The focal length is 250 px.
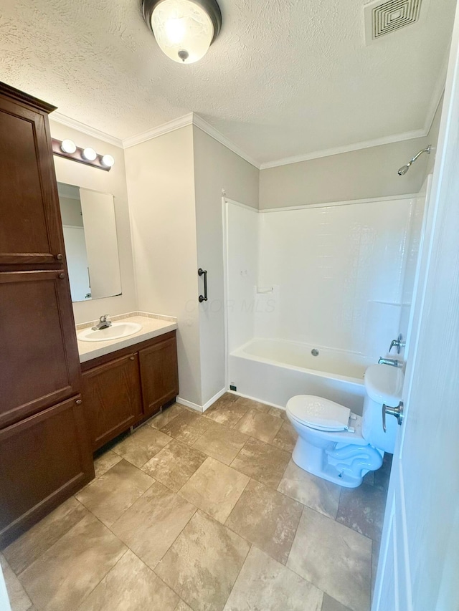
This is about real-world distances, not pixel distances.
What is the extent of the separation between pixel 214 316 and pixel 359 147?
2.12 m

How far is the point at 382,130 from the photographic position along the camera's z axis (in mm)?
2096

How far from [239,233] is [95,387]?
1922mm

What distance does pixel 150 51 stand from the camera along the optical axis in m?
1.30

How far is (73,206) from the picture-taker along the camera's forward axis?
2.04m

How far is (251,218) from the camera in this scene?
2.84 meters

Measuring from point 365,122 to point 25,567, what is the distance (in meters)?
3.52

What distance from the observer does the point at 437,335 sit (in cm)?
46

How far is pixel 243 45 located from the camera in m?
1.27

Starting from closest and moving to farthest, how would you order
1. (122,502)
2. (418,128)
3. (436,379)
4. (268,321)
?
(436,379) → (122,502) → (418,128) → (268,321)

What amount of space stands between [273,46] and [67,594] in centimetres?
279

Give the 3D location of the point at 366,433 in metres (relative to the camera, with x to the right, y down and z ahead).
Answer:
(0.82, 0.77, 1.48)

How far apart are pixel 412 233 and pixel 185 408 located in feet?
8.56

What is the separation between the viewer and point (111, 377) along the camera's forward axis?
183cm

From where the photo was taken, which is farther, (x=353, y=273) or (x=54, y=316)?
(x=353, y=273)

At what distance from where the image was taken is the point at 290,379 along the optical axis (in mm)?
2342

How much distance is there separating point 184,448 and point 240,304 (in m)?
1.52

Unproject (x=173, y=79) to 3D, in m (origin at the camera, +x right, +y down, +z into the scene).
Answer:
(-0.34, -1.37, 1.50)

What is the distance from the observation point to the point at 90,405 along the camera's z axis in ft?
5.63

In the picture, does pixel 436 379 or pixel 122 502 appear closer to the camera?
pixel 436 379

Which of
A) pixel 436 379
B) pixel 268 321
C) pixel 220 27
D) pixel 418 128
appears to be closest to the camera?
pixel 436 379

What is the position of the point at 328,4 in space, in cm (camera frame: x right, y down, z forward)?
(42, -129, 106)

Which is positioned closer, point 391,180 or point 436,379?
point 436,379
